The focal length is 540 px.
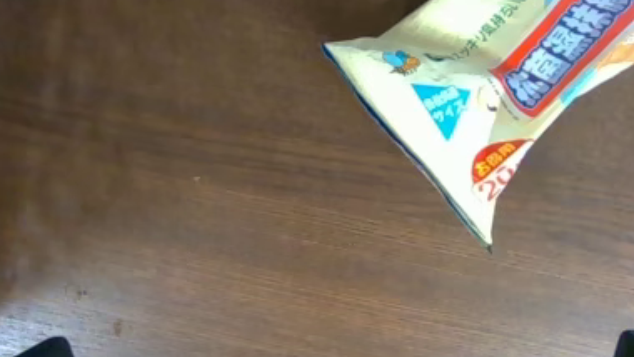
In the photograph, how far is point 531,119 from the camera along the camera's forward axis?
0.260m

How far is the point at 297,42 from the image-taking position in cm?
32.9

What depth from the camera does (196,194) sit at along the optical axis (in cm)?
34.0

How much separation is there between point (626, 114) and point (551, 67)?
3.27 inches

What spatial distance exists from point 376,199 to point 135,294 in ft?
0.532

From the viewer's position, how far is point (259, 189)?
0.337 metres

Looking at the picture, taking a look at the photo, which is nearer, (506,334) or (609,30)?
(609,30)

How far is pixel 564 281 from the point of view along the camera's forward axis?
0.325 metres

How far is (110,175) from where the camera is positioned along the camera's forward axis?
0.344m

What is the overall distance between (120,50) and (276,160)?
0.383 ft

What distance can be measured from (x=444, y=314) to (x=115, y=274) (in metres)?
0.207

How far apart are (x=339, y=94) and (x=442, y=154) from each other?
0.296 ft

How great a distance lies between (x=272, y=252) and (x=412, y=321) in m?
0.097

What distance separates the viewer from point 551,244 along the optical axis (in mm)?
325

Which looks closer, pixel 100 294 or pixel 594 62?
pixel 594 62

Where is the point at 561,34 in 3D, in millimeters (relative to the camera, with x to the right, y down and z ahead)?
(127, -75, 274)

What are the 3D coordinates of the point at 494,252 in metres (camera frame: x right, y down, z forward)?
(0.109, 0.046, 0.328)

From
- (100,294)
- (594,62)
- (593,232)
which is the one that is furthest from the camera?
(100,294)

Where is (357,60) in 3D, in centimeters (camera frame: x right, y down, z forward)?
(2.1, -5.8, 26.8)

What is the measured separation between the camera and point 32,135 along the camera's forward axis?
346mm

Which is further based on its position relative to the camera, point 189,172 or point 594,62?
point 189,172

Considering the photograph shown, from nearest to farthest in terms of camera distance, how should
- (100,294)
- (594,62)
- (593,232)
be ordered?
1. (594,62)
2. (593,232)
3. (100,294)

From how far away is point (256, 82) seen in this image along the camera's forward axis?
33.3 cm
